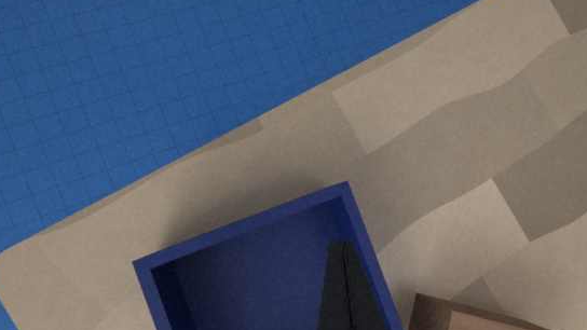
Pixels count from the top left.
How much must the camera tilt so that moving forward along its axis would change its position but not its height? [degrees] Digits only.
79
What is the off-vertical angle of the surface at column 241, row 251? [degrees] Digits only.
90
